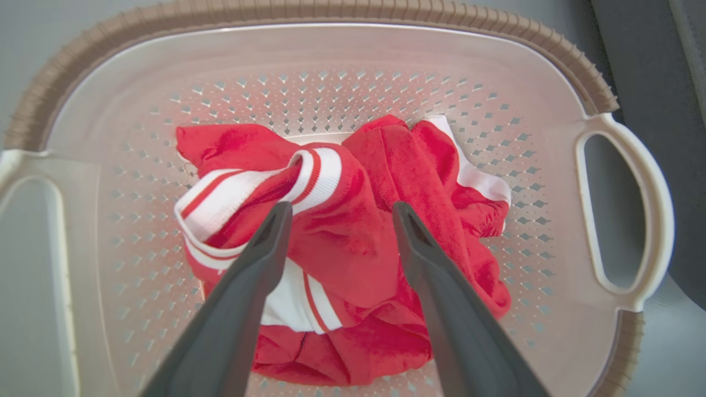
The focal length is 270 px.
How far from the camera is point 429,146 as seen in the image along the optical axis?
227 mm

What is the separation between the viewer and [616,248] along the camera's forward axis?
32.6 cm

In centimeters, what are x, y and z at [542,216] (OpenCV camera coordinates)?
(13.8, 2.0, 19.2)

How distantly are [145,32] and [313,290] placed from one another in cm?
14.9

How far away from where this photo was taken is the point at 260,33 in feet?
0.42

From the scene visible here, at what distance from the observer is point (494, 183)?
0.22 metres

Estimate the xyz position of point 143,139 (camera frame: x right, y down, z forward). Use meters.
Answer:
(-0.120, -0.029, 0.151)

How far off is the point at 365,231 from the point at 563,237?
143 mm

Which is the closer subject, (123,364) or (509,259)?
(123,364)

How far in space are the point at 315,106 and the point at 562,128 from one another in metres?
0.17

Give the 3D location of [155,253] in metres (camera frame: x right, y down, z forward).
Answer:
(-0.128, 0.041, 0.170)

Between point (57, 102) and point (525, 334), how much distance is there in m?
0.29

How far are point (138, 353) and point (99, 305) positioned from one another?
0.04 metres

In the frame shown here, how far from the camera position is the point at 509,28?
14.6 cm

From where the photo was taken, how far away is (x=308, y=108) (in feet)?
0.68

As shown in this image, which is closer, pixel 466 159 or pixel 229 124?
pixel 229 124

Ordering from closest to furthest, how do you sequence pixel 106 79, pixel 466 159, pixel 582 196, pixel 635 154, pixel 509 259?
pixel 106 79
pixel 635 154
pixel 582 196
pixel 509 259
pixel 466 159

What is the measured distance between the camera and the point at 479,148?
0.745 ft

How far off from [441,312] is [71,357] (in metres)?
0.15

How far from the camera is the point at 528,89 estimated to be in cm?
17.3

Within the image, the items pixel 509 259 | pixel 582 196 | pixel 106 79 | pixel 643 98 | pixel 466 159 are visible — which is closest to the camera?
pixel 106 79

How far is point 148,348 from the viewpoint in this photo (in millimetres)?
148

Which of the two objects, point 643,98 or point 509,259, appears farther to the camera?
point 643,98
